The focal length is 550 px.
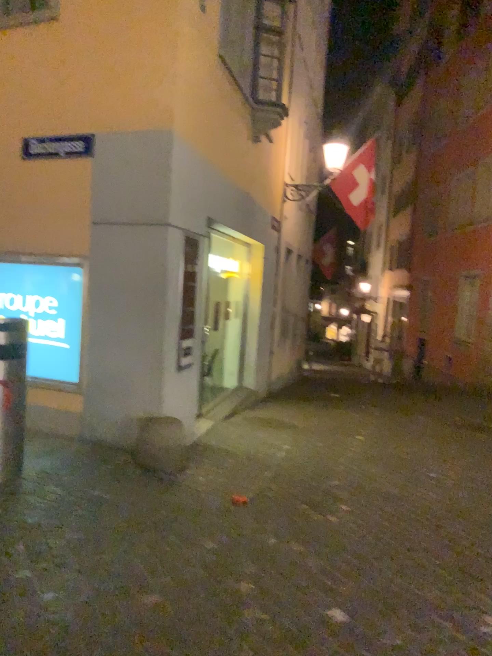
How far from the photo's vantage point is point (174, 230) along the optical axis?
191 inches

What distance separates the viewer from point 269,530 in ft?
12.0

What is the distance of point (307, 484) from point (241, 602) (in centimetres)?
196

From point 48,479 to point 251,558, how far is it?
1.80 m

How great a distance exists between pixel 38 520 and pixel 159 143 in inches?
125

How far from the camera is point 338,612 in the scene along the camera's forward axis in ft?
8.99

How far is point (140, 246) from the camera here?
490 centimetres

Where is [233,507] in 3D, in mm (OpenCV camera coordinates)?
(-87, 1376, 4039)

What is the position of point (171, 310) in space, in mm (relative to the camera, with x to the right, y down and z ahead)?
(-646, -95, 4824)

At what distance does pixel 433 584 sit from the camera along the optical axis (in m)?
3.09

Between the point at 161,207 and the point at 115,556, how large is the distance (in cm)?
287

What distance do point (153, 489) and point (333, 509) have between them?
1381 millimetres

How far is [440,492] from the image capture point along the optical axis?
4680 millimetres

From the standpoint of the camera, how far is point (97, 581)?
2.87 metres

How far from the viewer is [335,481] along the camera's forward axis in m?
4.77

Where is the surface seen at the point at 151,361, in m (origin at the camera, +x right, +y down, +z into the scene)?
(-0.84, 0.36, 4.89)

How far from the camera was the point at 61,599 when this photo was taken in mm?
2684
